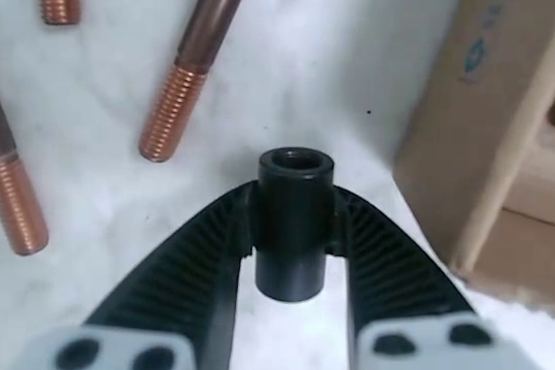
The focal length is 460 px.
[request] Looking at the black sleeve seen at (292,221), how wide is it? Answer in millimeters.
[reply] approx. 25 mm
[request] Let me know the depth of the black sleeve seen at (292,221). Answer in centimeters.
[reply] approx. 11.4 cm
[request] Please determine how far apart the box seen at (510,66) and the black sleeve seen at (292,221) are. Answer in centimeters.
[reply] approx. 6.1 cm
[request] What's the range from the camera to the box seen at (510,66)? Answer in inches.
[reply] approx. 3.4 in
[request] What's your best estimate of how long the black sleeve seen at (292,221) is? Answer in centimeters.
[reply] approx. 4.1 cm
